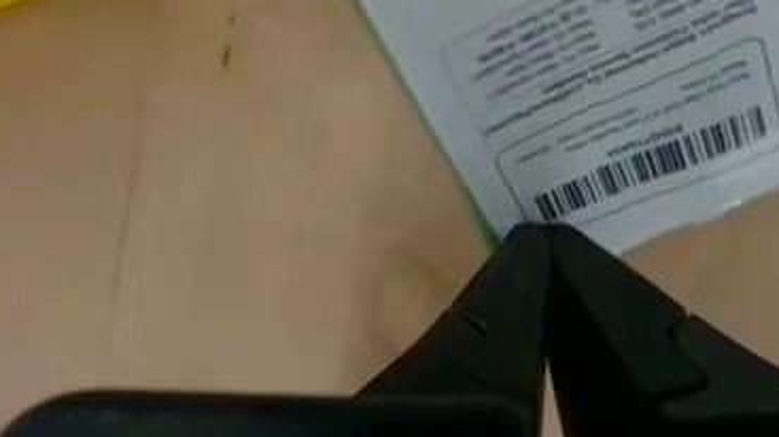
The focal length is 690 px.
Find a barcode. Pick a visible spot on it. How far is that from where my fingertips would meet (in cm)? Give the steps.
Where the fingertips would meet: at (522, 254), depth ~ 11.0 cm
Barcode: at (703, 145), depth ~ 11.0 cm
Forward = object depth - fingertip depth = 11.0 - 11.0 = 0.0 cm
Right of the fingertips ~ 2.9 cm
Down from the fingertips ~ -1.7 cm
Distance = sqrt(forward**2 + right**2 + down**2) = sqrt(0.0**2 + 2.9**2 + (-1.7)**2) = 3.4 cm
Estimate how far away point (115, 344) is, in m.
0.136
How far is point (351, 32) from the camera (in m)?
0.129
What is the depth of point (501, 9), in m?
0.110
